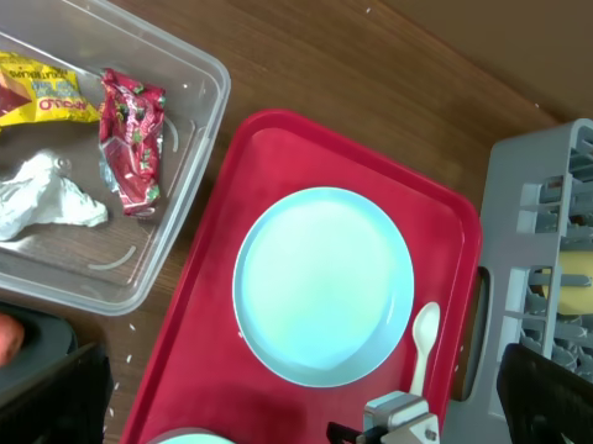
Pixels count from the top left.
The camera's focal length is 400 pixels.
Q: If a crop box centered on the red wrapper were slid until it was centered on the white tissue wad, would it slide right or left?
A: left
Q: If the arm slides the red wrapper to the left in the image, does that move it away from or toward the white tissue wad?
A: toward
